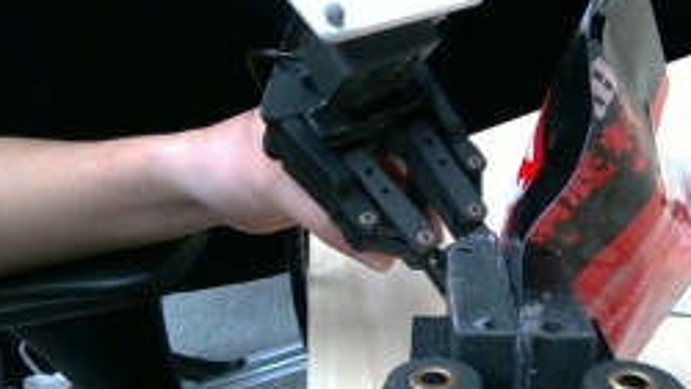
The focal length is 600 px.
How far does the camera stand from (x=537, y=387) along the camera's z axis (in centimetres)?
7.2

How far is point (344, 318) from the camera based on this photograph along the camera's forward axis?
363mm

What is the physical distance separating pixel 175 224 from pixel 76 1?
2.692 ft

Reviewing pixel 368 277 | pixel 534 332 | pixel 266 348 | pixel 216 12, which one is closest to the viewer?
pixel 534 332

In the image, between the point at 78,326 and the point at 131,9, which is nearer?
the point at 78,326

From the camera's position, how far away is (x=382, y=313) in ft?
1.15

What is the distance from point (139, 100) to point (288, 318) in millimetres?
608

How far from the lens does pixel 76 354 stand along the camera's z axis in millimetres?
448

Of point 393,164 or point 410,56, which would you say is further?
point 393,164

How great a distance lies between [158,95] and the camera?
1.13 metres

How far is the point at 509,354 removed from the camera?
0.239 ft

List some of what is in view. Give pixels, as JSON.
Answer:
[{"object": "packet", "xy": [595, 166]}]

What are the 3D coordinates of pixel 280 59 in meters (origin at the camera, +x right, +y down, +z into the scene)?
(-0.024, -0.052, 0.245)

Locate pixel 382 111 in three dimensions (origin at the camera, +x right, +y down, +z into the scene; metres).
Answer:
(0.016, -0.033, 0.244)

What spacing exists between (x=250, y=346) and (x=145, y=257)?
1.08 metres

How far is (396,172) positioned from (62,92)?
103.3cm

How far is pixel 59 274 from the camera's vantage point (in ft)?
1.33

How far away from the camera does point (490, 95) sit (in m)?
1.09
